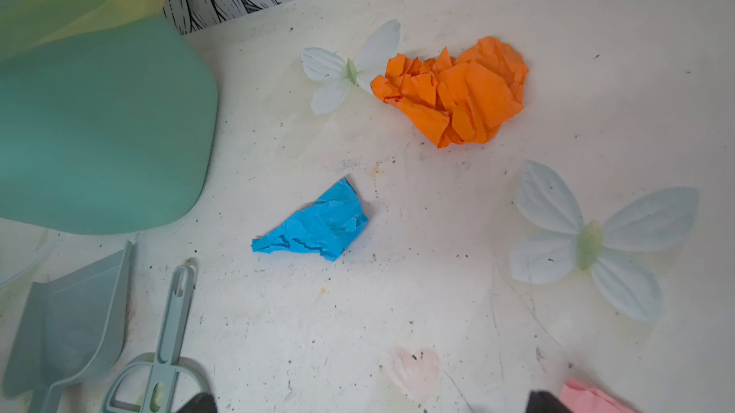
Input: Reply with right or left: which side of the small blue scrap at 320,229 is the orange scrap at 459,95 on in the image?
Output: right
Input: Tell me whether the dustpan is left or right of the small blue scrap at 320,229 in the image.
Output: left
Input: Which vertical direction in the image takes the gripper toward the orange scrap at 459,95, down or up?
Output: up
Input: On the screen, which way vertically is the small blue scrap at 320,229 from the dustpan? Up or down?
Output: up
